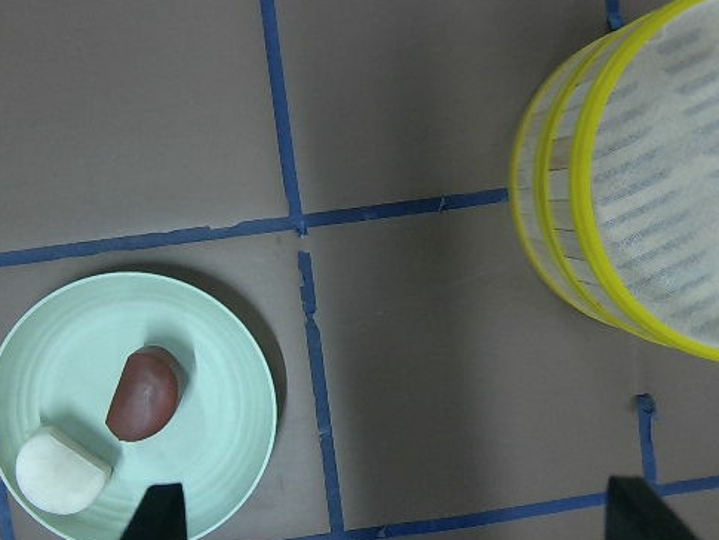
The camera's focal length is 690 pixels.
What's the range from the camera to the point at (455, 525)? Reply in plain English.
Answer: 53.2 cm, roughly.
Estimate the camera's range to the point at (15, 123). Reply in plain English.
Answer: Estimated at 47.4 cm.
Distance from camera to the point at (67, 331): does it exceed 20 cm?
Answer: Yes.
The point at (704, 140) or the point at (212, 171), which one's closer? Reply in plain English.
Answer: The point at (704, 140), by the look of it.
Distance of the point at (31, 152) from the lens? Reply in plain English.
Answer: Close to 47.7 cm.
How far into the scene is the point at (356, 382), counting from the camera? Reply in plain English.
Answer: Around 51.4 cm.
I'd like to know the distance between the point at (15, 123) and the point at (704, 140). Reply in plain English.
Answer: I get 45.5 cm.
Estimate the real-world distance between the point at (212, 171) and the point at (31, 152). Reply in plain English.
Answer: They're about 12.7 cm apart.
